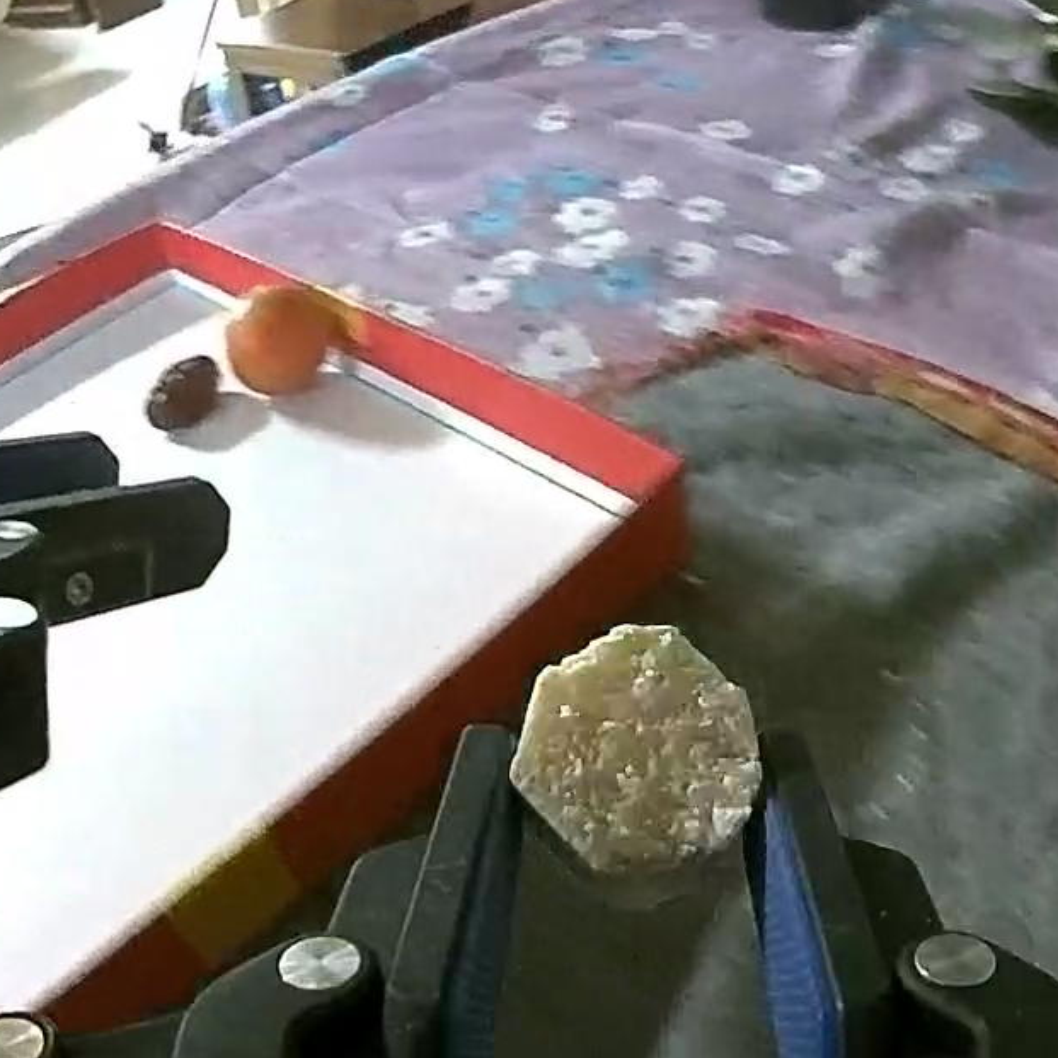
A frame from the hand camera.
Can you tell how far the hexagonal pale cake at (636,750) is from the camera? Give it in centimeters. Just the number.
10.7
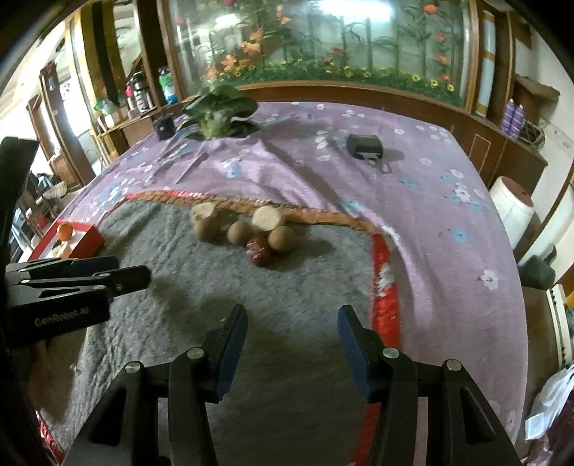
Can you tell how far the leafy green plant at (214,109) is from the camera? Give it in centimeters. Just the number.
32.4
